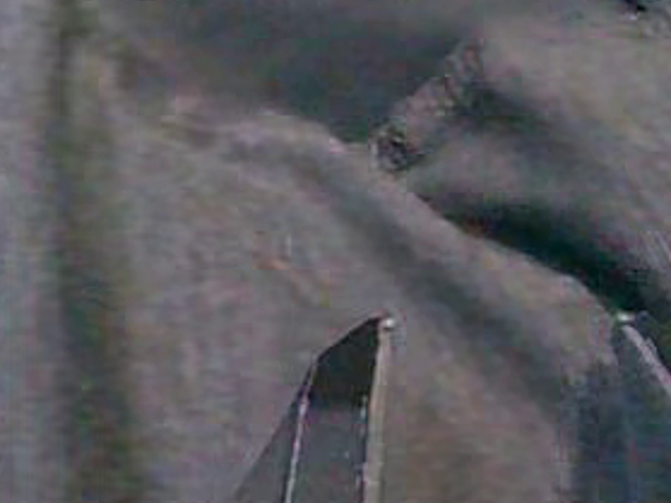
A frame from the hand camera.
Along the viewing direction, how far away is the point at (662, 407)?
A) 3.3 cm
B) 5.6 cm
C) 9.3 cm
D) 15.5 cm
C)
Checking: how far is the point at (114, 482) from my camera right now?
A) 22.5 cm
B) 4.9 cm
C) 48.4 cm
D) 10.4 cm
D)
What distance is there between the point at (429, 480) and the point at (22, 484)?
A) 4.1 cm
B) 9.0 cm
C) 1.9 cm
A)
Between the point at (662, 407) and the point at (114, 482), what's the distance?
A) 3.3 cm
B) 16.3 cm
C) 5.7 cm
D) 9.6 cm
C)
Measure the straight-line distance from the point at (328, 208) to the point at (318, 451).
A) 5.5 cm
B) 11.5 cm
A)
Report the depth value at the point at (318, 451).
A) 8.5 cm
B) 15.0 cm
A)
